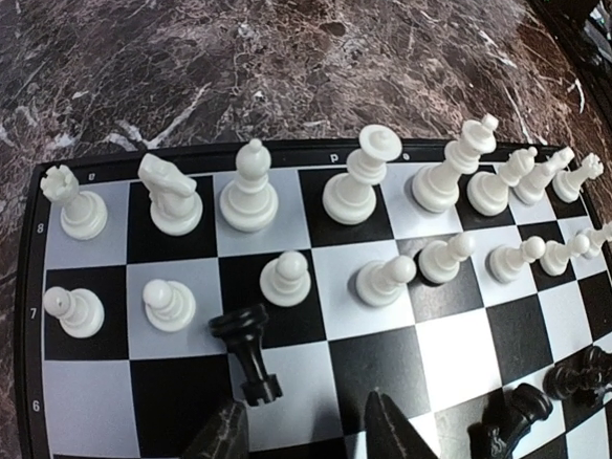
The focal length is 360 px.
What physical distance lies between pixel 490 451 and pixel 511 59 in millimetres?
268

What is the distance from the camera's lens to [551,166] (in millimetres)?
128

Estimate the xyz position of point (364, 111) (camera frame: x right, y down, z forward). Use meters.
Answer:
(0.030, -0.060, 0.175)

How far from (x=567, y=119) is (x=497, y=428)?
0.23 meters

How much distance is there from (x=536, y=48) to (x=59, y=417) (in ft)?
1.31

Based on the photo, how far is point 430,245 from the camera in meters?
0.12

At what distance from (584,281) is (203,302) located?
0.559 feet

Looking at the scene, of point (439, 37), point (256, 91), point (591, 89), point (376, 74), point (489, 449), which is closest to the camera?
point (489, 449)

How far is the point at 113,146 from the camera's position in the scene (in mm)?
144

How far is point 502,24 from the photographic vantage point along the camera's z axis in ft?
0.84

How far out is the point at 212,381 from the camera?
100 millimetres

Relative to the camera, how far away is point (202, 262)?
0.375 feet

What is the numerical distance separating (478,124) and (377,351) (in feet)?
0.27

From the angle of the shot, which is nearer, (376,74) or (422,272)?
(422,272)

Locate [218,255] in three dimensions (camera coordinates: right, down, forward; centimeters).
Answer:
(-2.9, 0.8, 11.6)

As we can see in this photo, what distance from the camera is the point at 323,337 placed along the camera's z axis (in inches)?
4.37

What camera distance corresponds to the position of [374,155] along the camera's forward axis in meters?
0.10

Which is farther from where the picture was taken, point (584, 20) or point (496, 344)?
point (584, 20)

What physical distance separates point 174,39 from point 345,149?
0.12 meters

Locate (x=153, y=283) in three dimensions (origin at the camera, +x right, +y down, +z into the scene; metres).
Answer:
(-0.039, 0.014, 0.086)

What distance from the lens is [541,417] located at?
3.75 inches

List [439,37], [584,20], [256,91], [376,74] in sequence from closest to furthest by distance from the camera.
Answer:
[256,91] → [376,74] → [439,37] → [584,20]

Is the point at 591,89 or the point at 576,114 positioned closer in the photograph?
the point at 576,114
